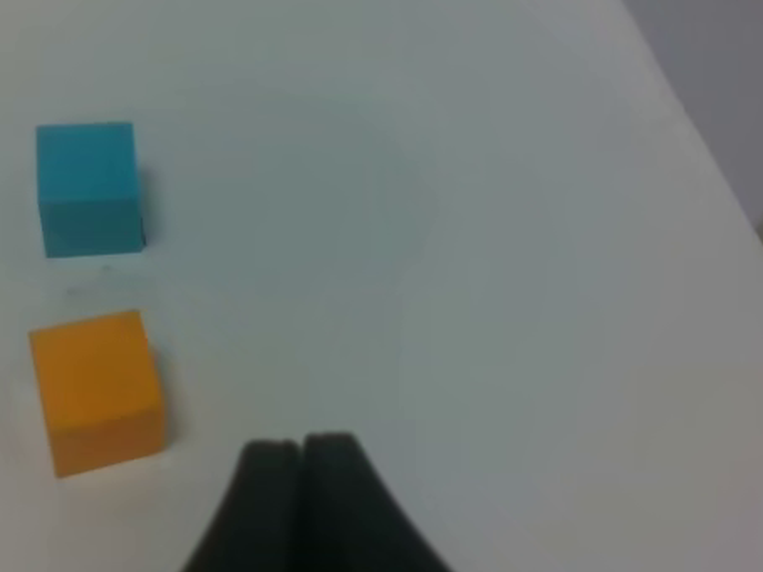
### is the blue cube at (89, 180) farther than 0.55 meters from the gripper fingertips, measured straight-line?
No.

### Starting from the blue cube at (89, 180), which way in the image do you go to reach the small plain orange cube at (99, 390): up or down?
Down.

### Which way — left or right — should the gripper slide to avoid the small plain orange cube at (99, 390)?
Right.

